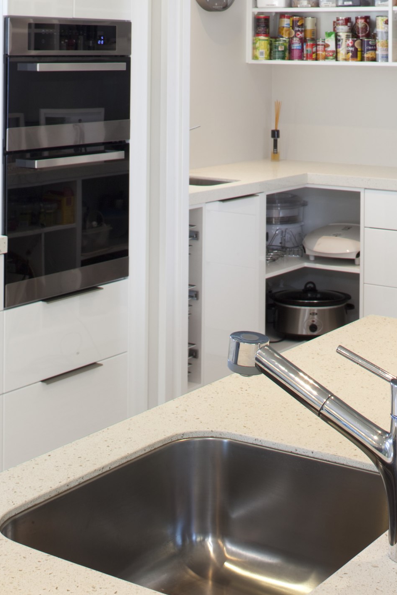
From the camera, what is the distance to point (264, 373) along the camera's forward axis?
35.9 inches

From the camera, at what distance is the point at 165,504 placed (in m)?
1.27

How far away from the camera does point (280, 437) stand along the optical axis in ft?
4.13

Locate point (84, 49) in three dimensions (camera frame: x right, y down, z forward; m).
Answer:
(-0.36, -0.78, 2.81)

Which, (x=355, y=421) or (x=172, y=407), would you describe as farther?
(x=172, y=407)

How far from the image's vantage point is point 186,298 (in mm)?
3292

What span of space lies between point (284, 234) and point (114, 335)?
1760mm

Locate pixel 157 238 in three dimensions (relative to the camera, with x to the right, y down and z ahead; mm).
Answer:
(-148, -212, 3207)

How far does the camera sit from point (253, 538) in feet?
4.11

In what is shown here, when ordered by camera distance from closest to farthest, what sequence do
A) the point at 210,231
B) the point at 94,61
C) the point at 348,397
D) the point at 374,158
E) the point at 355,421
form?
the point at 355,421 < the point at 348,397 < the point at 94,61 < the point at 210,231 < the point at 374,158

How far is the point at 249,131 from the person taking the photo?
16.0 feet

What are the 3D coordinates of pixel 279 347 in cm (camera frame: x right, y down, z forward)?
(41, 25, 448)

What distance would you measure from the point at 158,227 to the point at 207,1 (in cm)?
160

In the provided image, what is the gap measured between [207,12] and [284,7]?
0.43m

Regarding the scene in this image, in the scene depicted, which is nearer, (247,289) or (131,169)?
(131,169)

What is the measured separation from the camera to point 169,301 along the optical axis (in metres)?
3.23

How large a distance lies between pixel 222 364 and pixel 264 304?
1.39 feet

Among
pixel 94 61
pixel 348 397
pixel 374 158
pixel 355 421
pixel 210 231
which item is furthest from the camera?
pixel 374 158

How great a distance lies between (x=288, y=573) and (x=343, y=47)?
12.0ft

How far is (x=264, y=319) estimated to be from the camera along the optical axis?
406cm

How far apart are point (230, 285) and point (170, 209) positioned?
0.73 metres

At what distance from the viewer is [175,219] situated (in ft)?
10.5

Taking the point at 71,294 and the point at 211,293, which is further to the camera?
the point at 211,293
